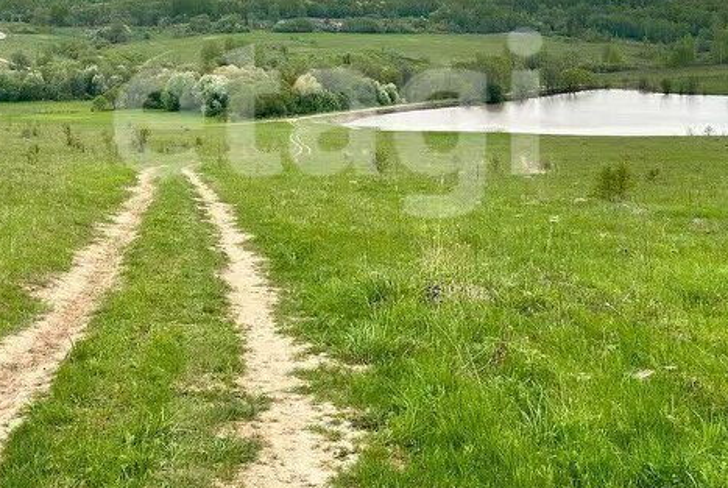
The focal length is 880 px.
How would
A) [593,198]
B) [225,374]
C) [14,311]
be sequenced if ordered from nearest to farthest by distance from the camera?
[225,374] < [14,311] < [593,198]

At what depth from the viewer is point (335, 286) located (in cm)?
1496

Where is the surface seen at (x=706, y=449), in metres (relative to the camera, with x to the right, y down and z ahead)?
(2.90, 1.73, 7.74)

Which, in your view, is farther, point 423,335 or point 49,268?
point 49,268

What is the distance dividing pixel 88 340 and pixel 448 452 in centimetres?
652

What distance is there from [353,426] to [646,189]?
40.1 m

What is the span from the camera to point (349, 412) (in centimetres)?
966

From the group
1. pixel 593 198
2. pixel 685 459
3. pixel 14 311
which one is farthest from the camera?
pixel 593 198

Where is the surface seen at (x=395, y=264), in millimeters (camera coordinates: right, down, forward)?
(573, 369, 16737)

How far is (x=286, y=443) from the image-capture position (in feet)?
29.0

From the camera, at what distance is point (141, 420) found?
30.5ft

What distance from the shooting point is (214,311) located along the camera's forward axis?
14356 mm

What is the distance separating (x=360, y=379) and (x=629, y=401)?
3057mm

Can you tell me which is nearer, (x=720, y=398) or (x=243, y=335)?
(x=720, y=398)

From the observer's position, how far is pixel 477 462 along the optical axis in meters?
7.99

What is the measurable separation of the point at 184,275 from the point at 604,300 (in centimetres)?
799

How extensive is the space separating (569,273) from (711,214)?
1408cm

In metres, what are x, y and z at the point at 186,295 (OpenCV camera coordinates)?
(-3.13, 0.89, 15.45)

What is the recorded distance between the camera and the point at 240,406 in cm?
984

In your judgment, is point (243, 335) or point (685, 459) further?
point (243, 335)

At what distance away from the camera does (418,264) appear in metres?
16.4

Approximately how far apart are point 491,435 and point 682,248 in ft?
41.1

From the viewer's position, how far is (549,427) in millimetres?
8528
